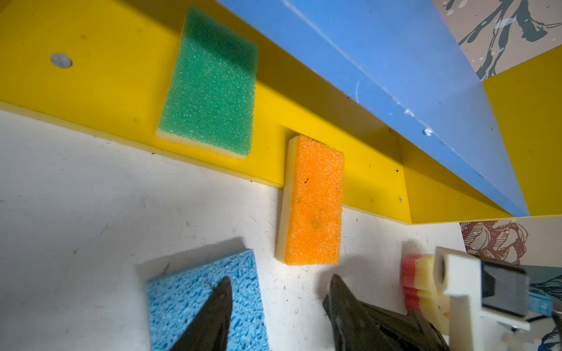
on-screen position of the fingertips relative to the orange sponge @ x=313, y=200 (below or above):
below
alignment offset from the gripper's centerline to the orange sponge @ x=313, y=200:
right by 3.6 centimetres, then down by 2.7 centimetres
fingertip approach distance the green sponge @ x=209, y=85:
11.3 centimetres
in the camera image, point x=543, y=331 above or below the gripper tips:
below
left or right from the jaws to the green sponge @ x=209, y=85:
left
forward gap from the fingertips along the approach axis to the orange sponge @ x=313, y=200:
10.4 centimetres
